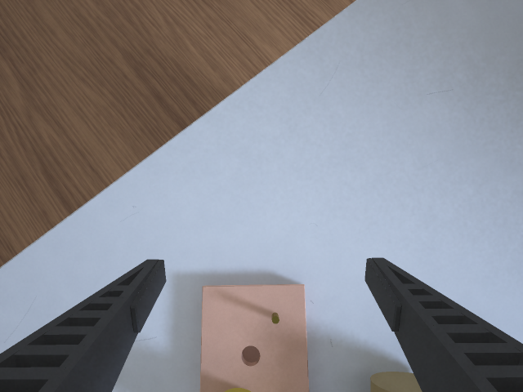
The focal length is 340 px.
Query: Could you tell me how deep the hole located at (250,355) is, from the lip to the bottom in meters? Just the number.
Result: 0.009
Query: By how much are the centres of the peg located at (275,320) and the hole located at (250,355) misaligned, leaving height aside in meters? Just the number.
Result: 0.029
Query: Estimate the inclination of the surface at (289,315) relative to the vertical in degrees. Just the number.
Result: 90
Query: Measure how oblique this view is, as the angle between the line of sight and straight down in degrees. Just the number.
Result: 13
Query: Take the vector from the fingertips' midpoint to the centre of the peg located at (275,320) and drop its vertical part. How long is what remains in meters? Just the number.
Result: 0.029
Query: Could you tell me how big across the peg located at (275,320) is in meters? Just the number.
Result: 0.004
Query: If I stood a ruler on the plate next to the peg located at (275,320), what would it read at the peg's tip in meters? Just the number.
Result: 0.019
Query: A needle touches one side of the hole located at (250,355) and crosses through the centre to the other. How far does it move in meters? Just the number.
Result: 0.012
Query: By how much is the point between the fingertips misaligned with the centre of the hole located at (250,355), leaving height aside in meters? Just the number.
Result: 0.054
